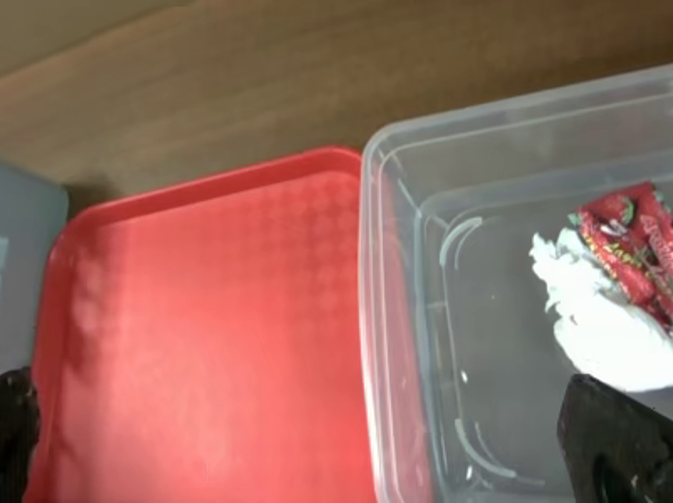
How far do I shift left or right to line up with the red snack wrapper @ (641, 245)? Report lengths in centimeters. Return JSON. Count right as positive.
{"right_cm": 17.6}
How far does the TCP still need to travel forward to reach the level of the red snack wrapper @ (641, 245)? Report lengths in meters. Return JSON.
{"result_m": 0.174}
